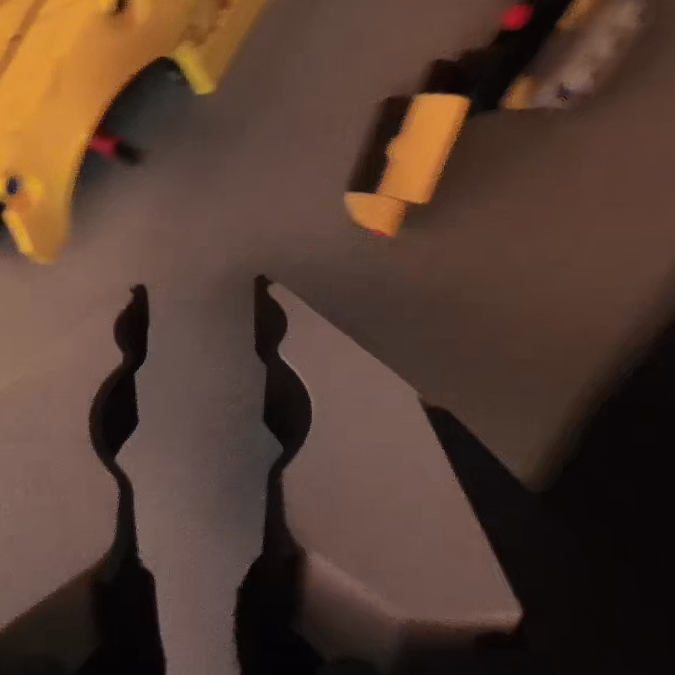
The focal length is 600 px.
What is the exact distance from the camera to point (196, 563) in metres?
0.157

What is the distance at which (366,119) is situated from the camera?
0.170 meters

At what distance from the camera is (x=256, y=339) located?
16.4 cm

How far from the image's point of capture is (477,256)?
16.5 cm

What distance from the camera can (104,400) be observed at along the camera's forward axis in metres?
0.090

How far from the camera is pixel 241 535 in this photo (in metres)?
0.158

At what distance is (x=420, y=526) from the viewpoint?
3.10 inches

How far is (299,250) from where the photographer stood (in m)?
0.167

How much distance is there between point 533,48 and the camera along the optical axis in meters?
0.160
